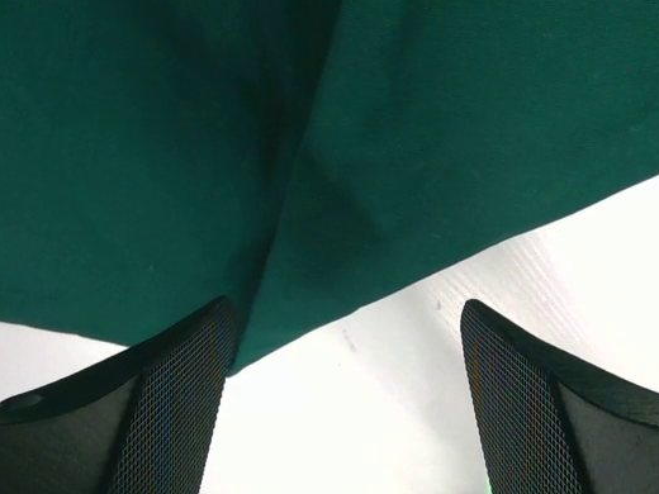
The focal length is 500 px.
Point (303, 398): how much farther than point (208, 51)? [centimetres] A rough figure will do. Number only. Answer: 11
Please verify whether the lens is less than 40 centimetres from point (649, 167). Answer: Yes.
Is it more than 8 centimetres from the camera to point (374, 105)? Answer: Yes.
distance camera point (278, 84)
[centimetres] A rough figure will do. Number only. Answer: 19
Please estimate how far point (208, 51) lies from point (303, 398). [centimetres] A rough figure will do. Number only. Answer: 20
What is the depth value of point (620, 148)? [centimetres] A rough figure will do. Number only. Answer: 19
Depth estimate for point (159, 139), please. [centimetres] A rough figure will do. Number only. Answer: 20
